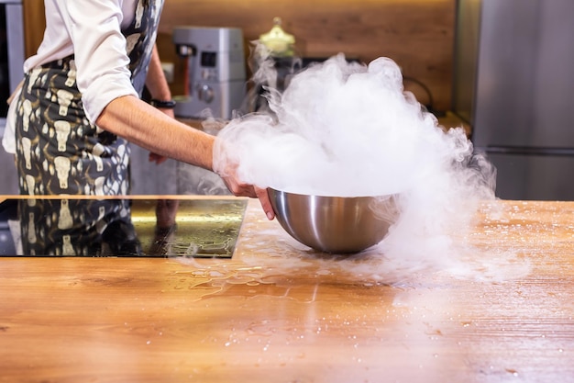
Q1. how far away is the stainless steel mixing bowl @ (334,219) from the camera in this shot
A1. 1.83 meters.

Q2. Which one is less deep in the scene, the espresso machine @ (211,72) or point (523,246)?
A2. Point (523,246).

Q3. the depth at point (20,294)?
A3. 1.69 meters.

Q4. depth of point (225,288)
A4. 1.73 meters.

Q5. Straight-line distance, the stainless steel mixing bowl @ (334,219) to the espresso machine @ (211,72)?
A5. 2.16 meters.

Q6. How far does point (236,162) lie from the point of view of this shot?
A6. 1.93 meters.

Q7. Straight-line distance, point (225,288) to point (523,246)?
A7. 0.59 meters.

